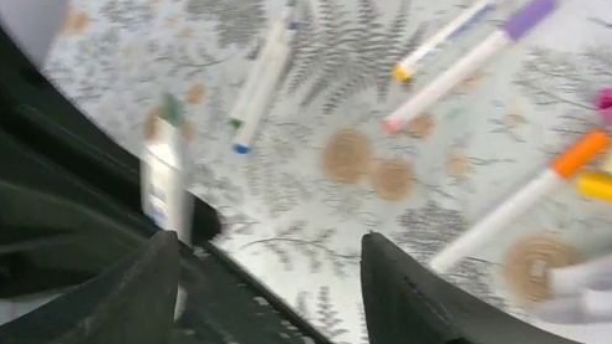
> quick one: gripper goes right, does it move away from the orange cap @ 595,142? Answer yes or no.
No.
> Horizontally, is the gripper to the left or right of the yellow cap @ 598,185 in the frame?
Left.
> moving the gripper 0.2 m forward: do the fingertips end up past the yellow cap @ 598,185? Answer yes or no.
Yes.
